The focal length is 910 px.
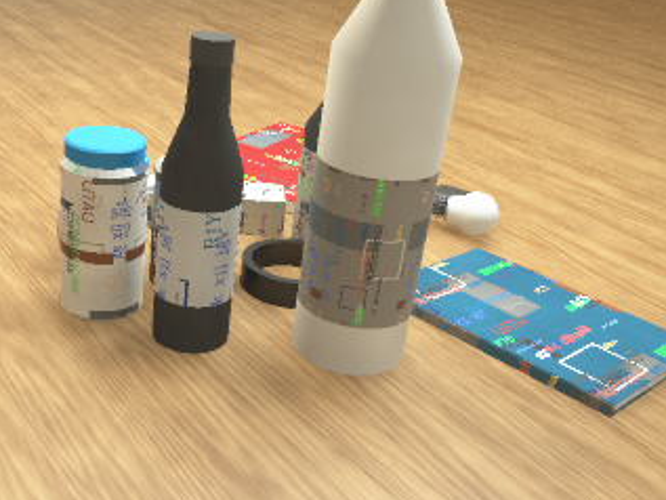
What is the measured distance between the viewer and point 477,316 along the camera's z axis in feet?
2.549

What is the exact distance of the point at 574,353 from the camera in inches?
29.12

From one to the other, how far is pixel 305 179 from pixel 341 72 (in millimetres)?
227

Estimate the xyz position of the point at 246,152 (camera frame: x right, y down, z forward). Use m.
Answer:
(-0.102, -0.116, 1.077)

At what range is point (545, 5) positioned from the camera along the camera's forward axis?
256.5 centimetres

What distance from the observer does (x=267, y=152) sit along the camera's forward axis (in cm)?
108.7

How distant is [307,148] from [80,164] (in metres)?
0.237

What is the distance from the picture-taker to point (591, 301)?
83.4 centimetres

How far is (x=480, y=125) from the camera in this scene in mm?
1371

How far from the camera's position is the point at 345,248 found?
0.644m

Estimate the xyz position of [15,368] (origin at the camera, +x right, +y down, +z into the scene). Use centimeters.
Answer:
(-22.5, 8.4, 62.4)

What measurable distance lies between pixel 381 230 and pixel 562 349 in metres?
0.205

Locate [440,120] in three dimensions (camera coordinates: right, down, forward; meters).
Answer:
(0.070, -0.086, 0.621)

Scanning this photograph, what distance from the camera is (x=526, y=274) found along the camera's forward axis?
870mm

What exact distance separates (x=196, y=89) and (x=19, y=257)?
0.276m

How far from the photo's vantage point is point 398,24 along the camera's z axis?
0.591m
